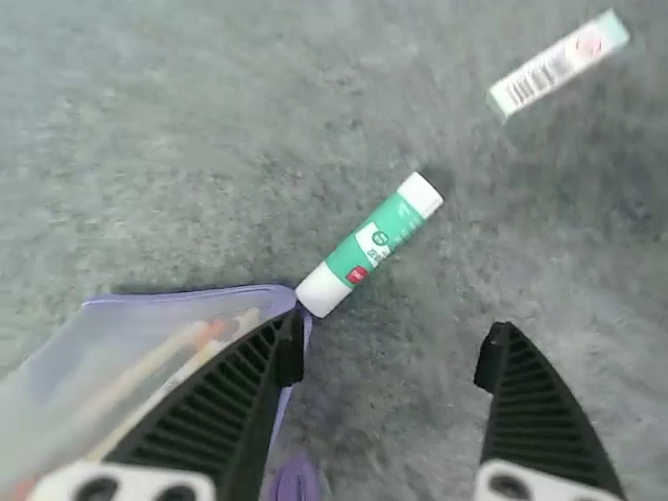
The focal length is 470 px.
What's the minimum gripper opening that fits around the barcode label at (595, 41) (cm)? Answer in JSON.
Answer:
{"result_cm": 1.8}
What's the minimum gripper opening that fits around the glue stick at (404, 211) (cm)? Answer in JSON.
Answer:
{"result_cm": 1.9}
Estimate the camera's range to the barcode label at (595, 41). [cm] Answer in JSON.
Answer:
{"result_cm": 22.3}
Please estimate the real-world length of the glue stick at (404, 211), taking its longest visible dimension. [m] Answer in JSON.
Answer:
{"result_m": 0.086}
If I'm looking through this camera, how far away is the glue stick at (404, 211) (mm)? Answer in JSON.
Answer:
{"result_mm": 223}
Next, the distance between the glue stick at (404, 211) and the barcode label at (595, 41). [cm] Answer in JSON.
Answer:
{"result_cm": 12.1}
